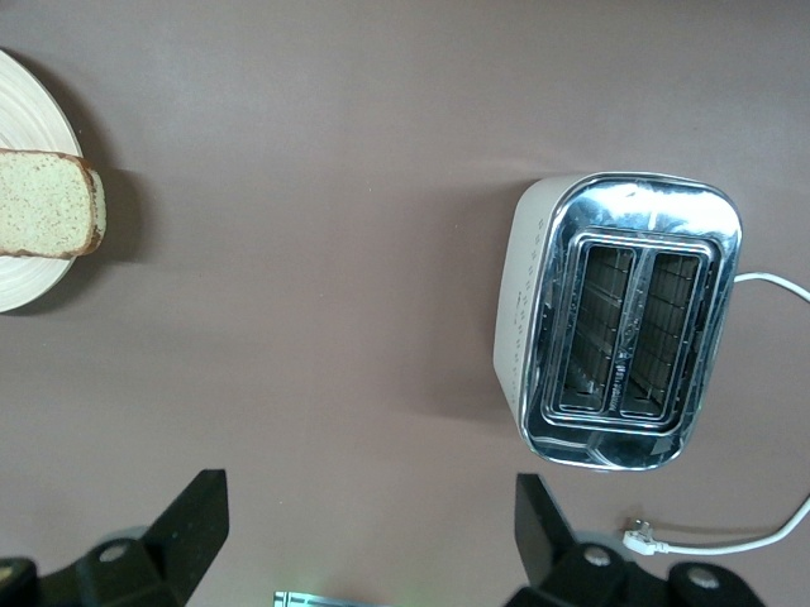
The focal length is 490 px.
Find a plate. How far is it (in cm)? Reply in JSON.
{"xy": [25, 115], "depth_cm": 51.6}
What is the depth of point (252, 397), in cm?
61.6
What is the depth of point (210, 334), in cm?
59.8
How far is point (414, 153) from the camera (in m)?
0.542
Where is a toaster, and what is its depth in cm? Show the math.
Location: (627, 324)
Endpoints: (587, 465), (636, 172)
Size in pixels = sqrt((636 - 587)**2 + (465 - 172)**2) = 297 px
True size ~ 24.9 cm
Depth = focal length * true size / size in pixels = 490 * 24.9 / 297 = 41.1 cm
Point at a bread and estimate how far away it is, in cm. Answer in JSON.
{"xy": [47, 201], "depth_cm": 50.8}
